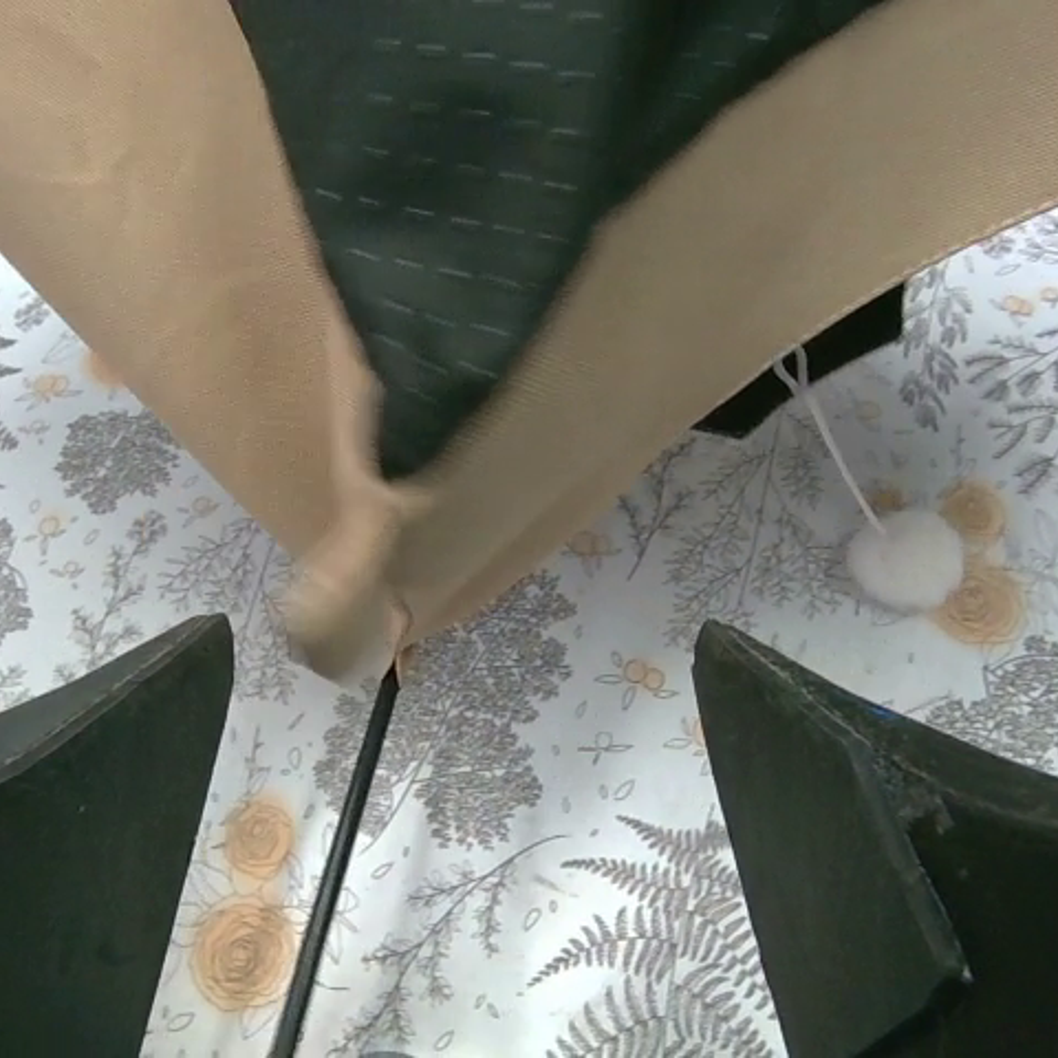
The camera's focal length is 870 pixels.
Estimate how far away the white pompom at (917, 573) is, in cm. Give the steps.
Real size ~ 4.5 cm
Edges: (880, 517), (940, 607)
Size in pixels = sqrt((940 - 880)**2 + (607 - 517)**2) = 108 px
Depth = focal length * real size / size in pixels = 870 * 4.5 / 108 = 36.2 cm
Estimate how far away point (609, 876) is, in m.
0.325
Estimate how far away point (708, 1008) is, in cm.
30.6
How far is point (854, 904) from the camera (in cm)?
8.9
